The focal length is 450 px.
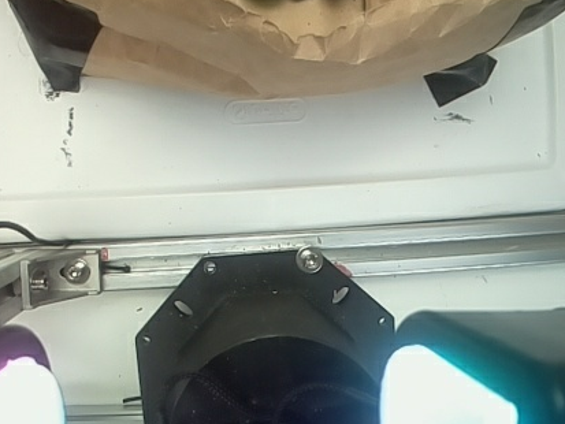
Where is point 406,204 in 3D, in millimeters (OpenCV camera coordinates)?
(74, -5, 285)

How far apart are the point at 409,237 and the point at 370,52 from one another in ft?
0.50

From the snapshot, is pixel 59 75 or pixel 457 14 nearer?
pixel 457 14

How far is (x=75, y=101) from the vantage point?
0.26 m

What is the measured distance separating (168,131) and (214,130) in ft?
0.09

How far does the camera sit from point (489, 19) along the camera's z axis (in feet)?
0.55

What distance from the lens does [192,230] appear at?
27.1 centimetres

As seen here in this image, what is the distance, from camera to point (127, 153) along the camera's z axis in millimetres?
266

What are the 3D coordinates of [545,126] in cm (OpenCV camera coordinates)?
(16.1, -5.2, 29.4)

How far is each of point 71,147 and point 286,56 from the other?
0.17 m

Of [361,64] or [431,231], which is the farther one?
[431,231]

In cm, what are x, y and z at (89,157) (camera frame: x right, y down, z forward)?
(-11.7, -3.3, 26.3)

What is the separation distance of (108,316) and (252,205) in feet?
0.37

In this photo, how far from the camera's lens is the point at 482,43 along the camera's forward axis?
0.19 meters

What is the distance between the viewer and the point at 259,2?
0.27 m

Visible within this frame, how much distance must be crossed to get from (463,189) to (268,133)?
12.2 centimetres

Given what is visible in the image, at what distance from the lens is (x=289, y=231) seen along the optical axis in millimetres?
278

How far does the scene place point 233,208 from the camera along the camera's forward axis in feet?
0.90

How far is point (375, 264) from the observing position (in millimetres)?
284

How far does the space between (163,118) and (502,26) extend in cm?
18.0

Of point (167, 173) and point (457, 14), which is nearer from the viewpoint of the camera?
point (457, 14)
